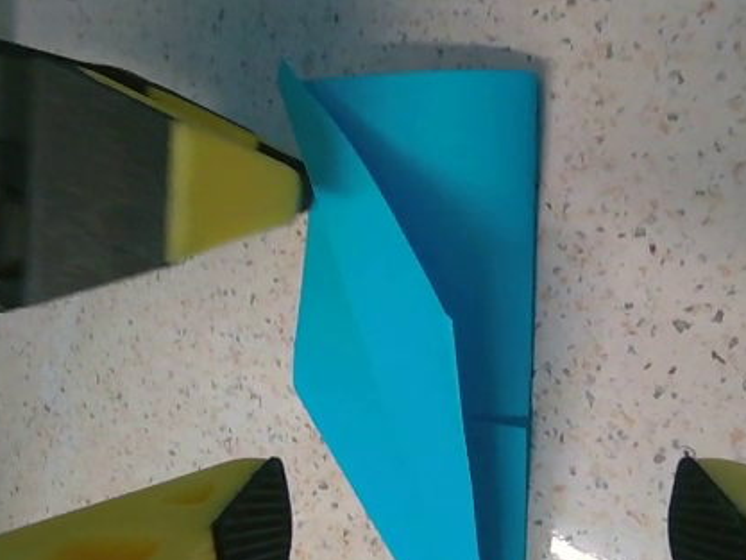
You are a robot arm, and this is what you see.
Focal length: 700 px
Operator: The paper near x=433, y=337 left of the gripper?
1. Yes
2. No
Robot: 1.
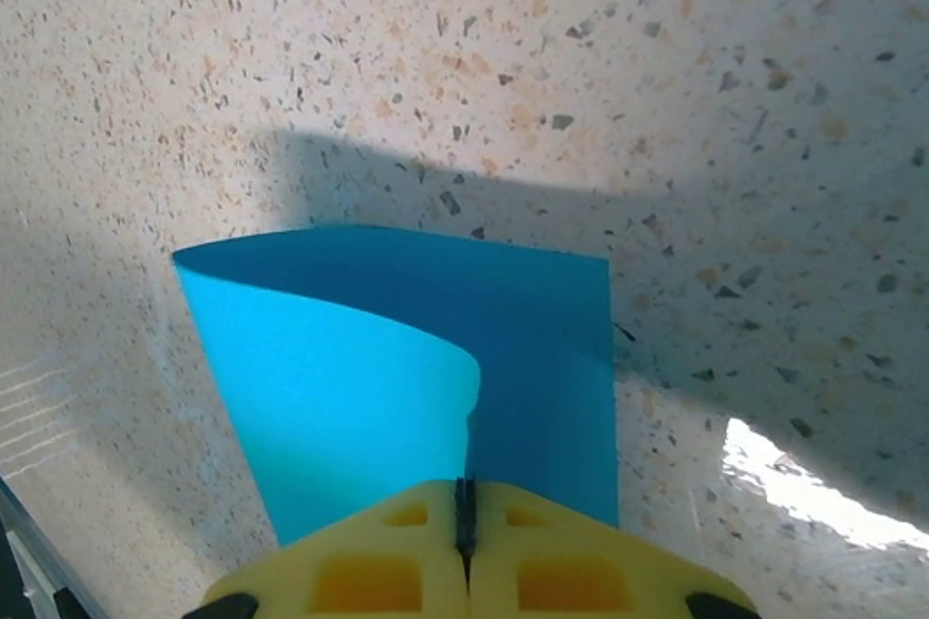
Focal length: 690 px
Operator: The sharply focused blue paper near x=352, y=378 left of the gripper?
1. Yes
2. No
Robot: 1.
